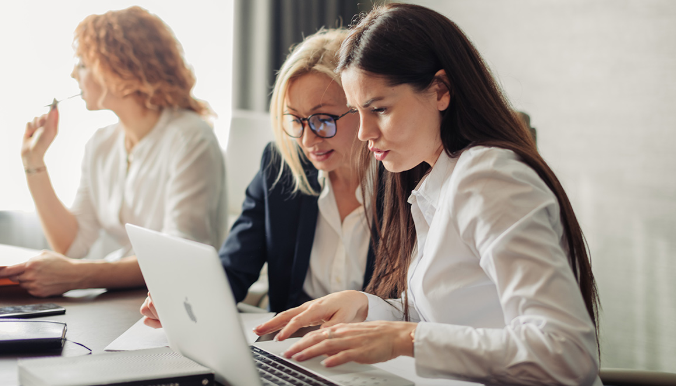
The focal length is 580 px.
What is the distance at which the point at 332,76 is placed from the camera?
4.55 feet

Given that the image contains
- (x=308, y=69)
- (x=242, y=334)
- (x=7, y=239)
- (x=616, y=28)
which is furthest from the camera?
(x=7, y=239)

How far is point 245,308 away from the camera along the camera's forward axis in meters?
1.32

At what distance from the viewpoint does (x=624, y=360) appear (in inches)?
71.3

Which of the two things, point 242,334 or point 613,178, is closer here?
point 242,334

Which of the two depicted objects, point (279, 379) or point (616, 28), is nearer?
point (279, 379)

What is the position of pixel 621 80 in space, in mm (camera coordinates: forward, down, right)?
(1734, -331, 839)

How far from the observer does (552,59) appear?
1974 millimetres

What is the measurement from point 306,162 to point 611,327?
112cm

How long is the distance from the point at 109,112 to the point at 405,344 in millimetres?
2294

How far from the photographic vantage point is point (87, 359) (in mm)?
766

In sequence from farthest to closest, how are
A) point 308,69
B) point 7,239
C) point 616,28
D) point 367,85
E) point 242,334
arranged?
point 7,239, point 616,28, point 308,69, point 367,85, point 242,334

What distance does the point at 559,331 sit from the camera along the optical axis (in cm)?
69

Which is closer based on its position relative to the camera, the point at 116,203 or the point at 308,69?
the point at 308,69

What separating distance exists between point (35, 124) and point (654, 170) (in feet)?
6.40

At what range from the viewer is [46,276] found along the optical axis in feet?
4.20

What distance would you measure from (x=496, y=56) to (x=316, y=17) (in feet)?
4.00

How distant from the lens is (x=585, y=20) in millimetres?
1844

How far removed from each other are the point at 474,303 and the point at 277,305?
70 centimetres

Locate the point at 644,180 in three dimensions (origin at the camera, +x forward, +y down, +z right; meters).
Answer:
(1.68, -0.04, 0.88)

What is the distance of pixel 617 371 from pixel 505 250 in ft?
1.55

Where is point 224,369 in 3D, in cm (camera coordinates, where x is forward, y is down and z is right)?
(71, 22, -14)

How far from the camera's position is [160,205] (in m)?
1.90
